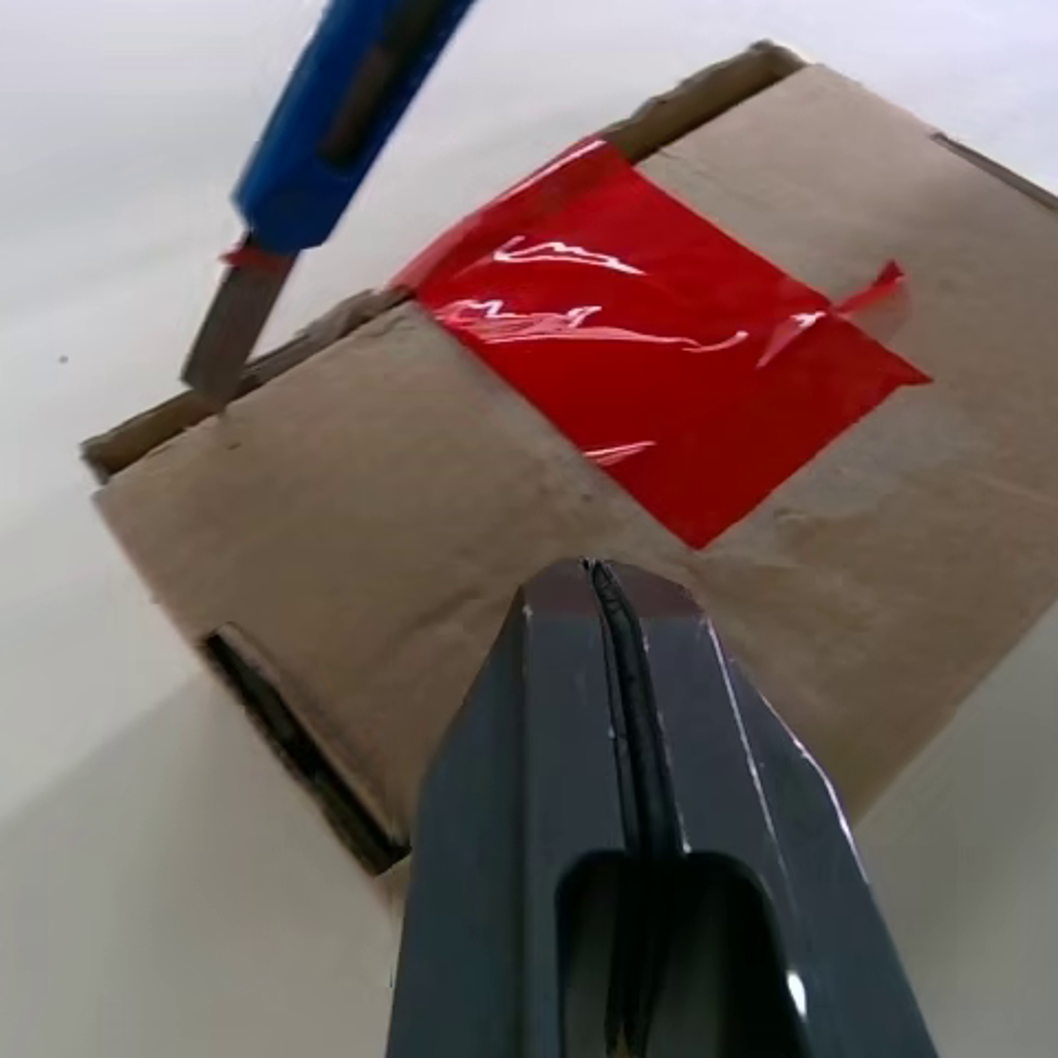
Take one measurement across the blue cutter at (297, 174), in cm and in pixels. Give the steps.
Physical size ~ 1.3 cm
Edge pixels: (255, 149), (348, 204)
Apparent size = sqrt((348 - 255)**2 + (204 - 149)**2) = 108 px
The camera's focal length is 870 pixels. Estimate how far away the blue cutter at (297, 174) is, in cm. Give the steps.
Distance = focal length * physical size / apparent size = 870 * 1.3 / 108 = 10.5 cm
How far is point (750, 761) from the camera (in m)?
0.063
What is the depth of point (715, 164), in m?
0.150
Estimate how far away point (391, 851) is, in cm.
9.5
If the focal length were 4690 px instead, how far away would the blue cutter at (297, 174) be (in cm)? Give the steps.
Distance = focal length * physical size / apparent size = 4690 * 1.3 / 108 = 56.5 cm
